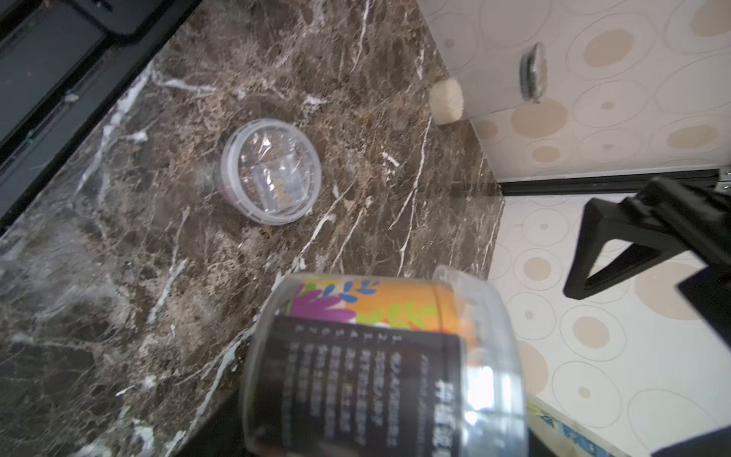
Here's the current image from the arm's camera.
Roughly how far is point (137, 192) from point (551, 80) in the actual scene?
63.6 cm.
What distance separates point (350, 237) from point (477, 61)?
43.1 cm.
Determine whether point (551, 80) is positioned farther from the camera than point (118, 47).
Yes.
point (350, 237) or point (301, 139) nearer to camera
Point (301, 139).
For this photo, is point (477, 61) or point (554, 156) closer to the camera?
Point (477, 61).
What is the distance between the camera and point (137, 192)?
17.7 cm.
Between point (554, 156) and point (301, 139), what's the distance?
67.9 cm.
